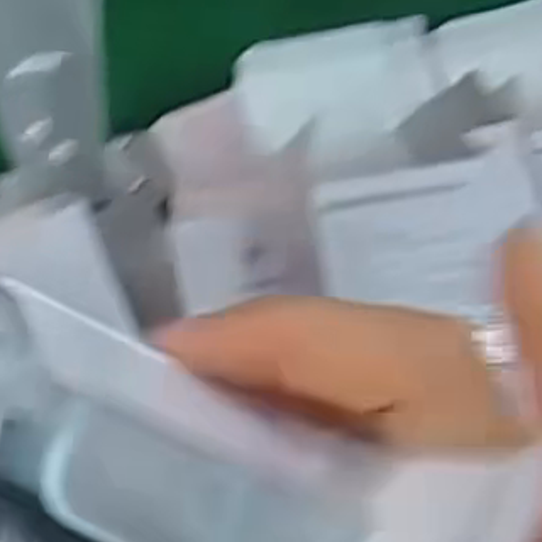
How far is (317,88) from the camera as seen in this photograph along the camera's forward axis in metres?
0.48

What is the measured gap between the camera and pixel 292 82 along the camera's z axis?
19.08 inches

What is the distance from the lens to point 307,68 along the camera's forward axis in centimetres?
48.5

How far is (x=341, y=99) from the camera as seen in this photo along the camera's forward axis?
1.592ft

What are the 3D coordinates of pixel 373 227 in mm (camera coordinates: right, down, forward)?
(38, -16, 405)

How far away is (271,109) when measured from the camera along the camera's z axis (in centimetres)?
48.7

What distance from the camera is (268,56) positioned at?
1.598ft

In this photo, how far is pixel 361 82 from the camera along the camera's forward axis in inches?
19.29

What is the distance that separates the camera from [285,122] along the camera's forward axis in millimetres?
485

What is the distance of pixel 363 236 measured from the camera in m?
0.41
